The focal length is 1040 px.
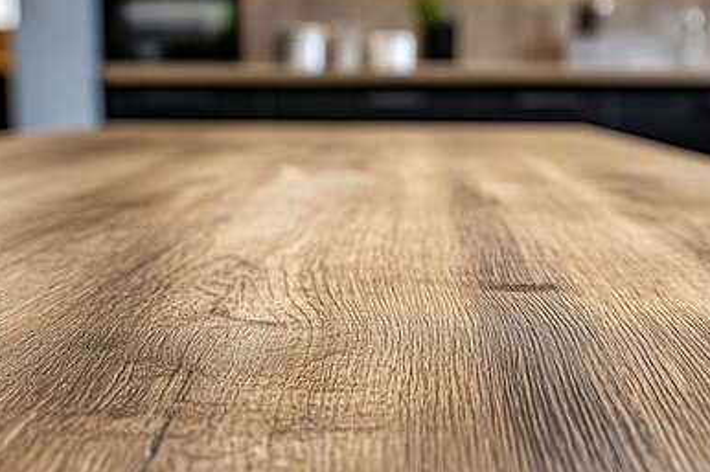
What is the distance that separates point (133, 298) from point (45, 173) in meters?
0.71

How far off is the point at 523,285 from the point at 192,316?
0.53 feet

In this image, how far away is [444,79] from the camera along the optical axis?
138 inches

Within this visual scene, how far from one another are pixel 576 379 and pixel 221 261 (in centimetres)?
28

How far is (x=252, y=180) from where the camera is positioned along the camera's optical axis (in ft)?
3.47

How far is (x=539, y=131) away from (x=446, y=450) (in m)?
1.83

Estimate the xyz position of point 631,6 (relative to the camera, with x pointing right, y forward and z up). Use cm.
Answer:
(105, 388, 87)

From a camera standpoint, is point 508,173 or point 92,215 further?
point 508,173

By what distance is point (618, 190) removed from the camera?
957mm

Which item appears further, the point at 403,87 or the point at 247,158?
the point at 403,87

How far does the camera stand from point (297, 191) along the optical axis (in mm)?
954

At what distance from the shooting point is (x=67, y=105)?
12.8 ft

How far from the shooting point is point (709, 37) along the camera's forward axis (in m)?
3.87

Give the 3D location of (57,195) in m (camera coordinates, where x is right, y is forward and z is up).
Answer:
(-0.26, 0.92, 0.04)

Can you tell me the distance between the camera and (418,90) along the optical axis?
352cm

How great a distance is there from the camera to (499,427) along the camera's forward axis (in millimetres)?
290

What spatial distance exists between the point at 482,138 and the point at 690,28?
7.65ft

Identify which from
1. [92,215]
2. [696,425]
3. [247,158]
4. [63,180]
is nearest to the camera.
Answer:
[696,425]

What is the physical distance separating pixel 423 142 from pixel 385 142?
0.22ft

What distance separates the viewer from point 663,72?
3411mm

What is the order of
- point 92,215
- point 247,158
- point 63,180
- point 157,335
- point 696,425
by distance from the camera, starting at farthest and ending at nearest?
point 247,158 → point 63,180 → point 92,215 → point 157,335 → point 696,425

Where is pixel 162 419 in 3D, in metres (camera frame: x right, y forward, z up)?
(-0.05, 0.30, -0.05)

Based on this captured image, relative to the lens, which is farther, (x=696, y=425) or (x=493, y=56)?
(x=493, y=56)
